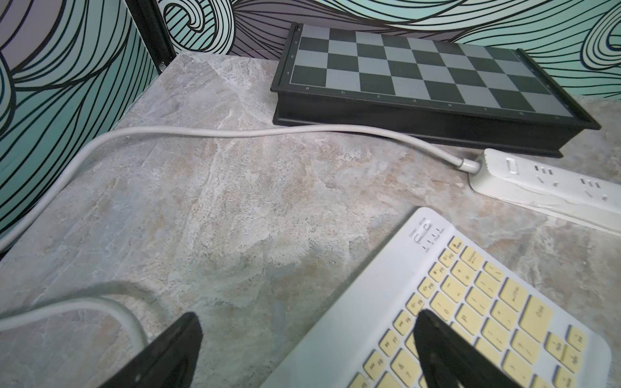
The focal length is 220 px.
distance from camera to the keyboard seen at column 432, row 271 (centimetres) = 18
the white power strip seen at column 550, row 198 sideways distance from gripper (centimetres) = 23 right
the keyboard seen at column 432, row 271 lateral side = right
fingertip plane to the white power strip seen at column 550, row 198 (centimetres) = 12
